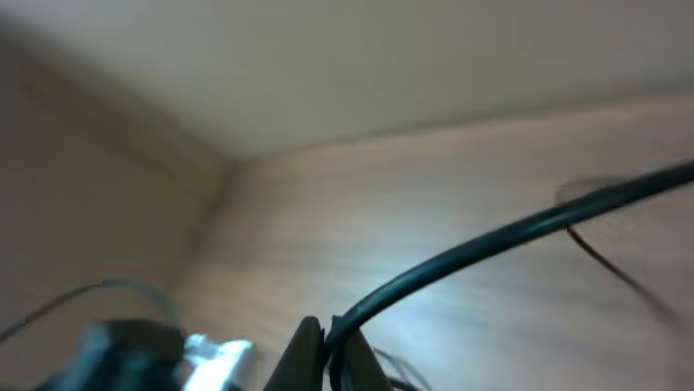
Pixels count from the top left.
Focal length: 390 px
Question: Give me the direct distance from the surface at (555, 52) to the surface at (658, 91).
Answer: Roughly 0.114 metres

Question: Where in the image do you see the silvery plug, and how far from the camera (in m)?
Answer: (219, 358), 0.359 metres

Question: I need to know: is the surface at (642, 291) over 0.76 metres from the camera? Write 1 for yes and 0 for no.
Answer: 0

